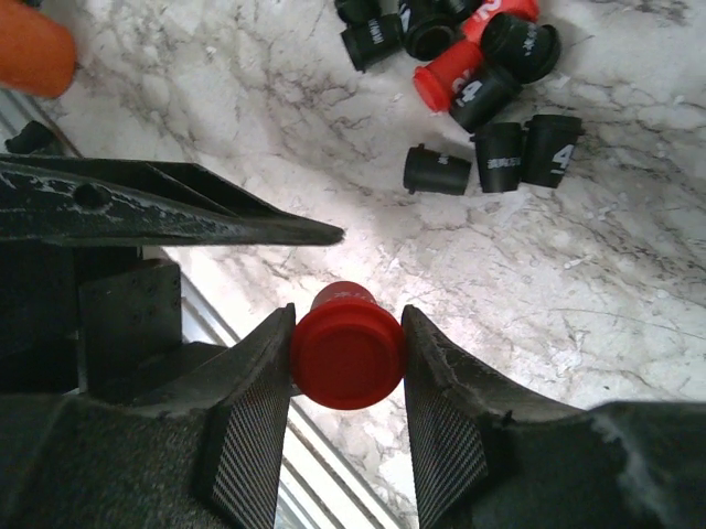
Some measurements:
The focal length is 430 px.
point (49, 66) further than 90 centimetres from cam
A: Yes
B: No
B
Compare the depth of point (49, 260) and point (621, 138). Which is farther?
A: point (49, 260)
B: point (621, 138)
B
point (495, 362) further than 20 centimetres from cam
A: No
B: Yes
B
